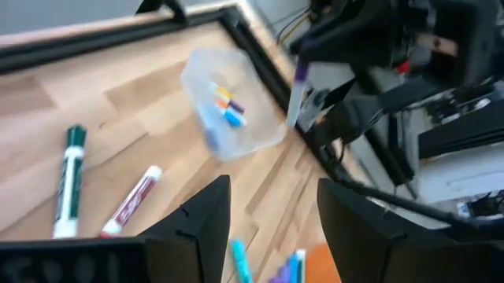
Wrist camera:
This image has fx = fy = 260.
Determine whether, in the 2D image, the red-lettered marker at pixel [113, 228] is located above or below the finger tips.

In the 2D image, the red-lettered marker at pixel [113, 228] is below the finger tips.

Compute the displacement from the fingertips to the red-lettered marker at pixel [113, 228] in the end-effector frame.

To get to the red-lettered marker at pixel [113, 228]: 16.0 cm left, 12.0 cm down and 12.4 cm forward.

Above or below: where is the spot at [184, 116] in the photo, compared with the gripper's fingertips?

The spot at [184, 116] appears above the gripper's fingertips in the photo.

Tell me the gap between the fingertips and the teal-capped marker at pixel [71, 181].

The teal-capped marker at pixel [71, 181] is 24.6 cm away.

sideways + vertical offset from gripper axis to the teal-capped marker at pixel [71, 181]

The in-plane displacement from the gripper axis to the teal-capped marker at pixel [71, 181] amounts to 19.7 cm left and 6.8 cm down.

